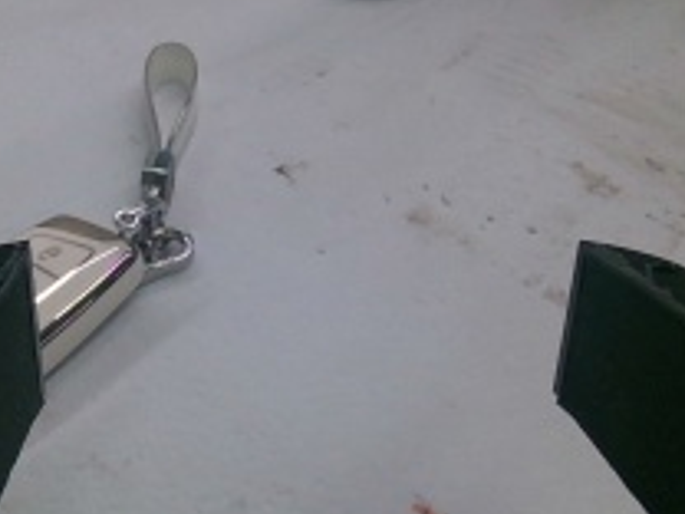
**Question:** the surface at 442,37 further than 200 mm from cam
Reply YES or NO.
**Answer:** YES

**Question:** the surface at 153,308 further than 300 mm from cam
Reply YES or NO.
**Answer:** NO

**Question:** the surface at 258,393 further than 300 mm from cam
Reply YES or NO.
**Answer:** NO

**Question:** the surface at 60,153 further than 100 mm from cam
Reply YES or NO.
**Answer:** YES

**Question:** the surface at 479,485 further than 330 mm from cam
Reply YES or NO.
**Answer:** NO

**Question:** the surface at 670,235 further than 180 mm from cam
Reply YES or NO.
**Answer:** YES

